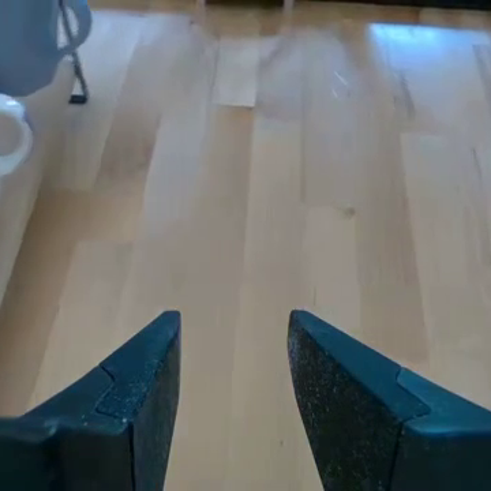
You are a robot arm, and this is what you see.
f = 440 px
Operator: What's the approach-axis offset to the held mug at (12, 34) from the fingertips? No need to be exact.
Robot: Roughly 24 cm ahead of the tips.
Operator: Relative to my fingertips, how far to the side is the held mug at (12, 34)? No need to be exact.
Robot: I'd say 14 cm left.
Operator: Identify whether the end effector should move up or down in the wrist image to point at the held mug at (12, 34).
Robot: Up from the camera's view.
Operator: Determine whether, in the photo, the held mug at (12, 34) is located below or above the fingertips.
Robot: In the photo, the held mug at (12, 34) is above the fingertips.
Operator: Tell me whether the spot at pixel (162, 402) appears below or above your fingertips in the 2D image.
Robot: In the 2D image, the spot at pixel (162, 402) is below the fingertips.
